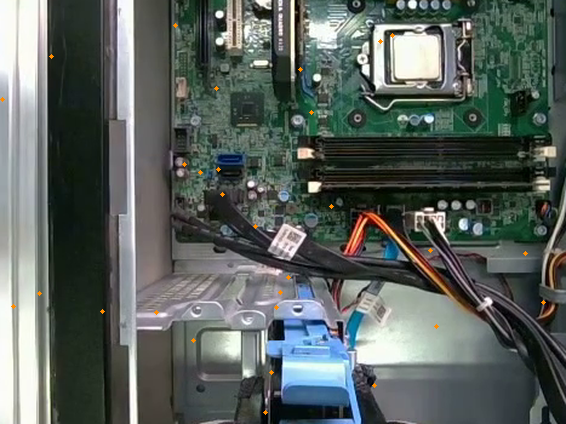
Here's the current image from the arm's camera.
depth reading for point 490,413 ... 33.0 centimeters
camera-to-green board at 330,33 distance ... 31.2 centimeters
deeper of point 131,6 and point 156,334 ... point 156,334
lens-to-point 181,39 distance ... 31.2 centimeters
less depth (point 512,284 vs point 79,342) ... point 79,342
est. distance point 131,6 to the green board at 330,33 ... 17.8 centimeters
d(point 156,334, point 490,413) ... 23.2 centimeters
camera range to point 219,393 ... 32.6 centimeters
